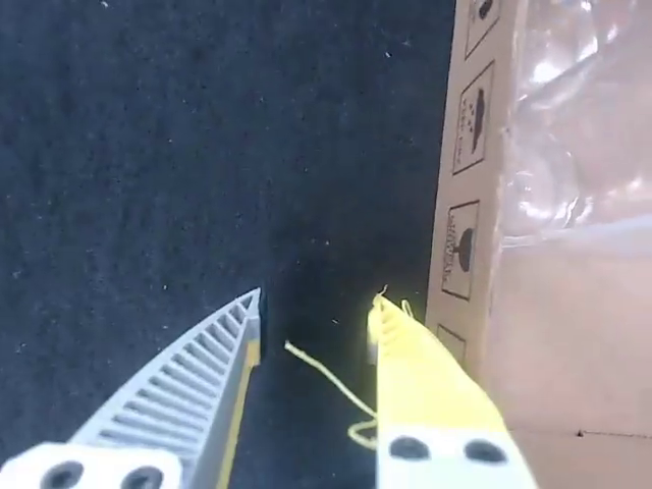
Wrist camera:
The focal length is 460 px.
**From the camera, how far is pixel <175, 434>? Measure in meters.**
0.082 metres

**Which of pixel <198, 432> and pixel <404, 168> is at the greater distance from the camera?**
Pixel <404, 168>

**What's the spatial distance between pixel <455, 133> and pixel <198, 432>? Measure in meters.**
0.105 metres

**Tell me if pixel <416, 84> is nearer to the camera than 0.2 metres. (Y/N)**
Y

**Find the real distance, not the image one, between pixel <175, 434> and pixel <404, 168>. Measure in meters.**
0.103 metres

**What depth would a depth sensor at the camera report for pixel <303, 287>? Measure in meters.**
0.147 metres

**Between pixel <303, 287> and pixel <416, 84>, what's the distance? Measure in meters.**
0.075 metres

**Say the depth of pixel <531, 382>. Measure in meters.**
0.147 metres

